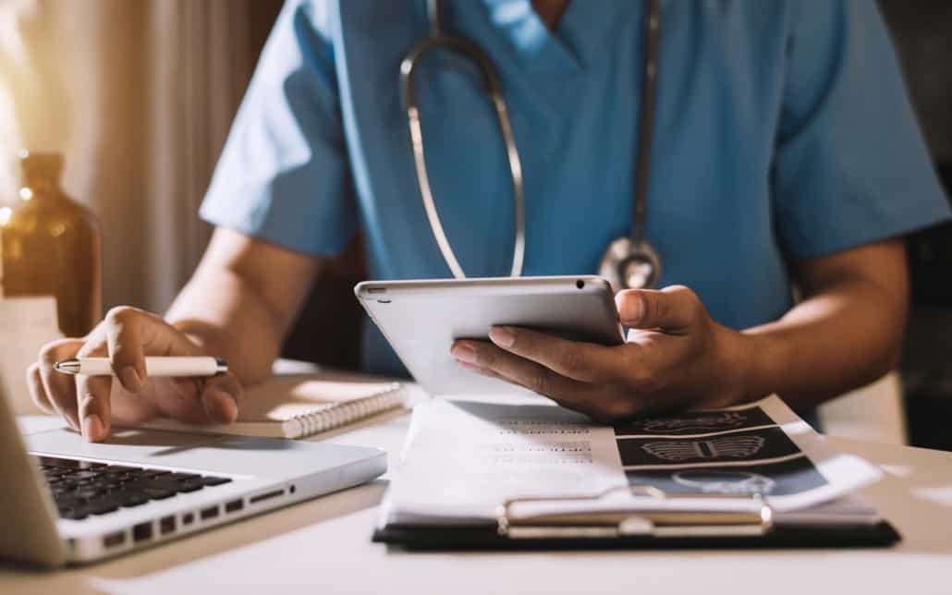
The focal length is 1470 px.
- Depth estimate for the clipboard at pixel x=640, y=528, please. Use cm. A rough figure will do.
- 60 cm
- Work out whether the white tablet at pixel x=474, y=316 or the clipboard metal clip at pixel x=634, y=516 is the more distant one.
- The white tablet
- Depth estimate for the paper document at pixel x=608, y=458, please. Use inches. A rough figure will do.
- 27 in
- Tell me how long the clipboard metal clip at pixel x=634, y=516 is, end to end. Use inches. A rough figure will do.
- 4 in
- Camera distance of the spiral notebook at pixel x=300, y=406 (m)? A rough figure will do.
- 0.89 m
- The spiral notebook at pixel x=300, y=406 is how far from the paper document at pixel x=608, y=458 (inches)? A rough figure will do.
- 11 in
